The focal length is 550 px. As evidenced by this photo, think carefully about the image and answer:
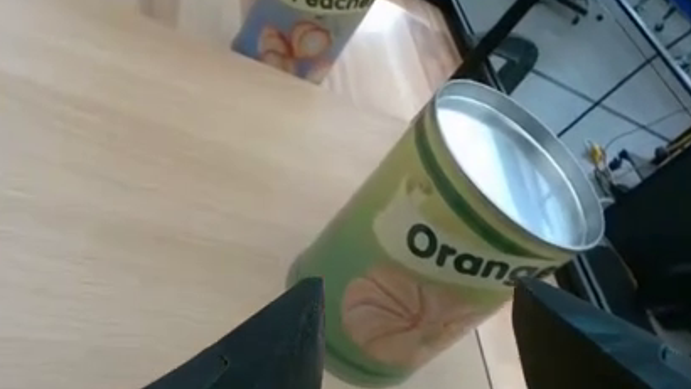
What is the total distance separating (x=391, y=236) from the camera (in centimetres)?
16.9

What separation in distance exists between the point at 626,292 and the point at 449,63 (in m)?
1.867

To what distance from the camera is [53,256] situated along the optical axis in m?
0.182

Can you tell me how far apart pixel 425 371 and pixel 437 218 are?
0.099 meters

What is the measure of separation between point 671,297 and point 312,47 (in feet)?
7.048

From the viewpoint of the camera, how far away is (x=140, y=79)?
0.252m

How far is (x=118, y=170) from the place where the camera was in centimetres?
21.6

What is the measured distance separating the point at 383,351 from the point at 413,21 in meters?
0.448

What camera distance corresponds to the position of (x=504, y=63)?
59.1cm

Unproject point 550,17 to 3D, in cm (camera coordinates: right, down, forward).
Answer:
(144.4, -124.5, 376.5)

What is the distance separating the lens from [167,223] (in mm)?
213

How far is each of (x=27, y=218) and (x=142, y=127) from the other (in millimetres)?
65

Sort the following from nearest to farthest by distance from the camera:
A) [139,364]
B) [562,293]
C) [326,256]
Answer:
[562,293]
[139,364]
[326,256]

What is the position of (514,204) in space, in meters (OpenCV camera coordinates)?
(0.049, 0.003, 0.153)

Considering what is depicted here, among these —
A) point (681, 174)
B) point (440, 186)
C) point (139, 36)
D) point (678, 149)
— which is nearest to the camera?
point (440, 186)

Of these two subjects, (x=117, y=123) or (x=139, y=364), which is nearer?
(x=139, y=364)

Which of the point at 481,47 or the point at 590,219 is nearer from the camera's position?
the point at 590,219

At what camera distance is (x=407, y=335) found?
18.4 centimetres

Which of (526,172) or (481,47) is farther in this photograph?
(481,47)

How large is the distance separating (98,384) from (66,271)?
3.9 centimetres

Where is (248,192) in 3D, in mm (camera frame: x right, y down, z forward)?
(-42, -1, 244)

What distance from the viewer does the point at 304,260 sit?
22.3cm

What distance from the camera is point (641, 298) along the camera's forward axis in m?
2.065
